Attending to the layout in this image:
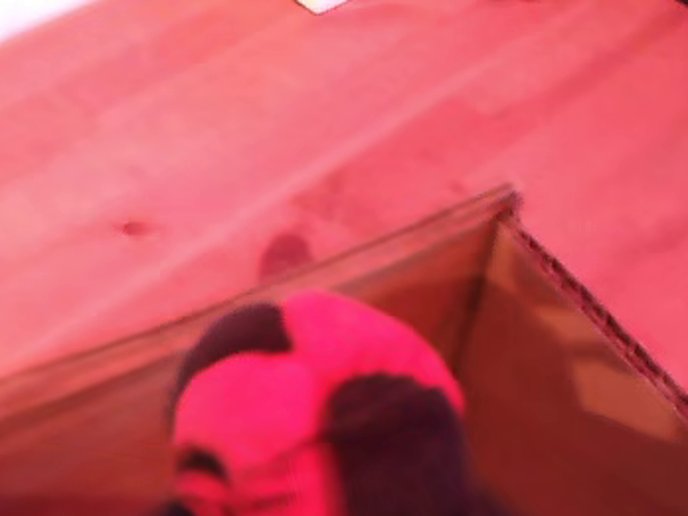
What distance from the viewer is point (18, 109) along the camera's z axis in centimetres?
44.3

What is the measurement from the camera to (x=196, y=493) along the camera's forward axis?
0.317ft

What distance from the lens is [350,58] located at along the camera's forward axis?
1.589ft

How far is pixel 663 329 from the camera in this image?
37.9 centimetres

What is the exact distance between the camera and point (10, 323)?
35.9 centimetres

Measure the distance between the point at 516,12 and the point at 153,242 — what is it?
0.843 ft

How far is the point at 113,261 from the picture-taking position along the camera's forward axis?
38.4cm

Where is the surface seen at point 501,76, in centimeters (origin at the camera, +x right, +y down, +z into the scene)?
(8.2, -9.6, 48.0)

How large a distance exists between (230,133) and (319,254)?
0.09 m

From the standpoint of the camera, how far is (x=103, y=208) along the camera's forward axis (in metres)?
0.40

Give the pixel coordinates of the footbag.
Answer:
(315, 501)

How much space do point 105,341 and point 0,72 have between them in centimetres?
18.5

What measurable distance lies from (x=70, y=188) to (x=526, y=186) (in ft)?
0.70

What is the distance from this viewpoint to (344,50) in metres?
0.49

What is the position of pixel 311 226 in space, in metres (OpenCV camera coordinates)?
(-0.015, -0.014, 0.405)
